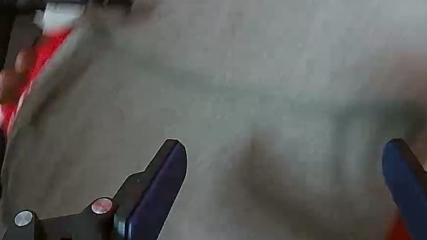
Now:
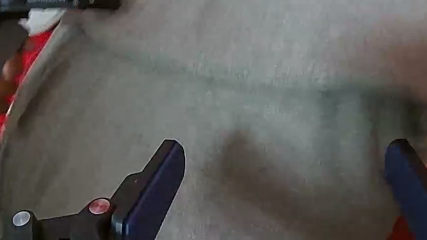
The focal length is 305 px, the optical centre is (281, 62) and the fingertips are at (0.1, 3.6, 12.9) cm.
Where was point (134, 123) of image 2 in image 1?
[152, 129]
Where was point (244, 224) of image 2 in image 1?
[252, 229]
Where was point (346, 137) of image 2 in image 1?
[355, 152]
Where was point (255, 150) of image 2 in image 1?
[274, 160]
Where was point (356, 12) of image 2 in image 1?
[370, 38]
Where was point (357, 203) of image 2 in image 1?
[361, 210]
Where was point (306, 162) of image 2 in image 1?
[319, 172]
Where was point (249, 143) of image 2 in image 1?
[268, 153]
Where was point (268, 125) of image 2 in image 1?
[282, 139]
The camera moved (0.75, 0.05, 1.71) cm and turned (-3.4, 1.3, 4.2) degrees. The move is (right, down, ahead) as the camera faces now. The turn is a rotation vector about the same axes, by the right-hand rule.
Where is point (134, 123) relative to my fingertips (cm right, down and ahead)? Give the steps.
Same point in image 1: (152, 129)
Lens distortion: too large to triangulate
Depth by eye: about 16.4 cm
Right of the camera: about -8.7 cm
Down from the camera: about 3.6 cm
Offset = (right, down, depth) - fingertips = (-8.7, 3.6, 16.4) - (0.1, 3.6, 12.9) = (-8.8, 0.0, 3.5) cm
Would closing now pinch that exact spot? no
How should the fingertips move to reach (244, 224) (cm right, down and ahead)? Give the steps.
Same point in image 1: (252, 229)
Lens distortion: too large to triangulate
Depth by eye: about 11.8 cm
Right of the camera: about -1.6 cm
Down from the camera: about 7.0 cm
Offset = (right, down, depth) - fingertips = (-1.6, 7.0, 11.8) - (0.1, 3.6, 12.9) = (-1.7, 3.4, -1.1) cm
Would closing now pinch that exact spot? no
